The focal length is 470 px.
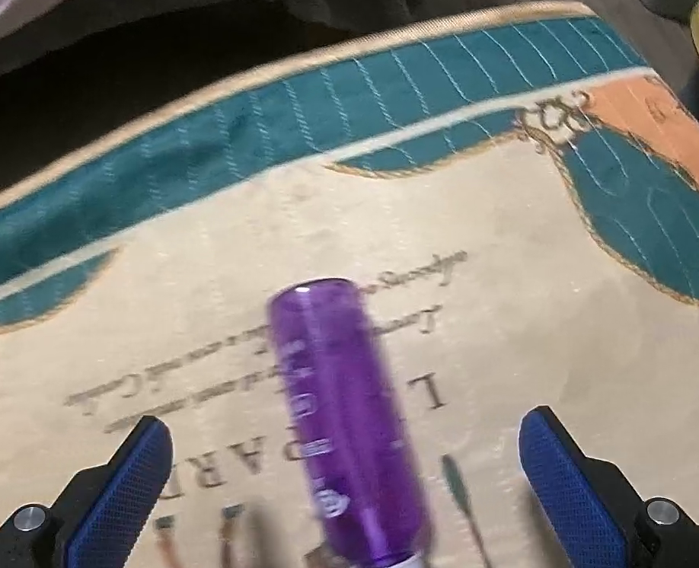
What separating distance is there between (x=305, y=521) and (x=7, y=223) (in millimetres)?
199

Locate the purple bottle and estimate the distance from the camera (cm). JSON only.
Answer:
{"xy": [347, 412], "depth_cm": 13.5}

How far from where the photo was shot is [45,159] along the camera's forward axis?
1.705ft

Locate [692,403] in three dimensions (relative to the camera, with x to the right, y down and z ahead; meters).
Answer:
(0.138, 0.047, 0.147)

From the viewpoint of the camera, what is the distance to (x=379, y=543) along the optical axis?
12.3 cm

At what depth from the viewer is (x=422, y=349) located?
0.166 m

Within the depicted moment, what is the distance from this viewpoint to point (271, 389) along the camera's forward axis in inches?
6.47

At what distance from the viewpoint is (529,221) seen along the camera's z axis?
0.600ft

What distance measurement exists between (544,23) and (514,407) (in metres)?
0.216

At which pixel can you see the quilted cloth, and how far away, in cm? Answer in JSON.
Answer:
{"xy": [225, 214], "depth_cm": 19.3}

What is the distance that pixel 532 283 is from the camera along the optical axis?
173mm

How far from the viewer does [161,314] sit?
177 mm

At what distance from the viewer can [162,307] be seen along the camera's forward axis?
17.9 cm

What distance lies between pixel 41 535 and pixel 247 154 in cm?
17.6

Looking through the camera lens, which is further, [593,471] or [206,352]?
[206,352]

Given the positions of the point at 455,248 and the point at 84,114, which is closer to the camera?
the point at 455,248

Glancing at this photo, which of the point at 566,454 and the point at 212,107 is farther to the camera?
the point at 212,107

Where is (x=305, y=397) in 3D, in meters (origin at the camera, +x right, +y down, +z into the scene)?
(-0.013, 0.035, 0.139)

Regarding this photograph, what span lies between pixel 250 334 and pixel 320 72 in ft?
0.444
